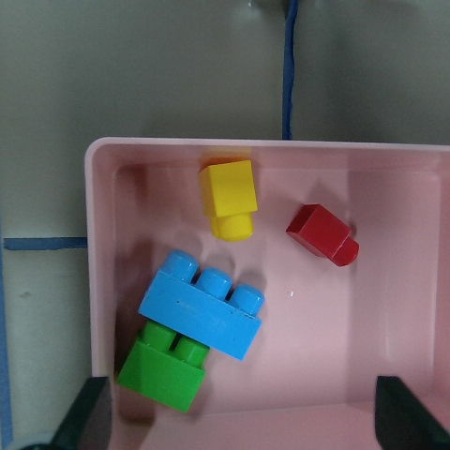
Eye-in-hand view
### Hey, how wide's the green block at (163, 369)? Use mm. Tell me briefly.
In reality, the green block at (163, 369) is 62 mm wide.

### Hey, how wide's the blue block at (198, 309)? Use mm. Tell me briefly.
Edge to edge, the blue block at (198, 309) spans 57 mm.

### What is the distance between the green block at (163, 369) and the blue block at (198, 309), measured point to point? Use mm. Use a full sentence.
The actual distance between the green block at (163, 369) and the blue block at (198, 309) is close to 55 mm.

